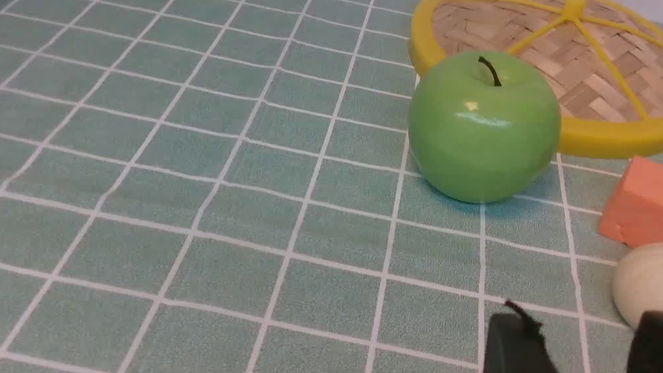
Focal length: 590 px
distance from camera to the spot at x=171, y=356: 23.9 centimetres
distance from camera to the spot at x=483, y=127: 28.8 centimetres
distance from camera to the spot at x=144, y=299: 25.6 centimetres
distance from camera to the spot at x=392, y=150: 35.6 centimetres
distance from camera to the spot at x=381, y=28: 46.2 centimetres
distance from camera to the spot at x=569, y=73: 39.4 centimetres
